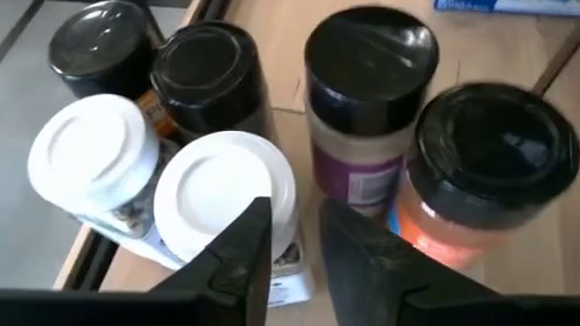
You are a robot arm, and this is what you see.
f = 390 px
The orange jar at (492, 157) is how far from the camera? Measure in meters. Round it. 0.12
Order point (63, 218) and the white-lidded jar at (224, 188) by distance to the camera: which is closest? white-lidded jar at (224, 188)
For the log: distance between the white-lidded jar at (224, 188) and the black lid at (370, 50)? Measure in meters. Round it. 0.07
